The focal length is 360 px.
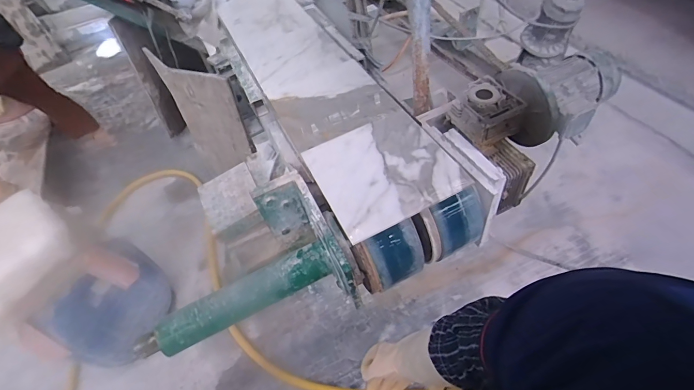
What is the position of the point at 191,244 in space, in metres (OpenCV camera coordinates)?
(-0.714, 0.227, 1.684)

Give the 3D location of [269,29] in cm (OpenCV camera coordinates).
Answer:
(-28.3, -60.5, 131.2)

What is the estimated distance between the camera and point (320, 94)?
1.042m

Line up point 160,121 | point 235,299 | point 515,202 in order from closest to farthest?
1. point 235,299
2. point 515,202
3. point 160,121

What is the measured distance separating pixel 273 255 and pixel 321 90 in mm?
694

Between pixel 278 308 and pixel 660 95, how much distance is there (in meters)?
2.145

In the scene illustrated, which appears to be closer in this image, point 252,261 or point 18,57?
point 252,261

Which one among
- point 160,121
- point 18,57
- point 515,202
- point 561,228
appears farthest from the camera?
point 160,121

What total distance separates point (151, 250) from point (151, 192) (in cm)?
32.9

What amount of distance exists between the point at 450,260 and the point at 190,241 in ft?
3.813

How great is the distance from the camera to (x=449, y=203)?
31.69 inches

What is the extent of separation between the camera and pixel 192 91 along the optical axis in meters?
1.395

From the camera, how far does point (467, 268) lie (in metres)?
1.449

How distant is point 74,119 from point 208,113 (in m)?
1.155

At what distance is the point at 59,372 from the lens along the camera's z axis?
1390 mm

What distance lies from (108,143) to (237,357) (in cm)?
153.6

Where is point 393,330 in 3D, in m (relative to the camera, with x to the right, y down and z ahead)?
(0.177, 0.510, 1.368)

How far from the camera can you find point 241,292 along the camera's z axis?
822 mm

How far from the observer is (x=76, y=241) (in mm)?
1108

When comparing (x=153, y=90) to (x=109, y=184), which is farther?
(x=109, y=184)

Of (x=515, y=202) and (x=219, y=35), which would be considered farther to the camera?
(x=219, y=35)

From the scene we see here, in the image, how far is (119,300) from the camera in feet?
4.035

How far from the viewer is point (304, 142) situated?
0.938m
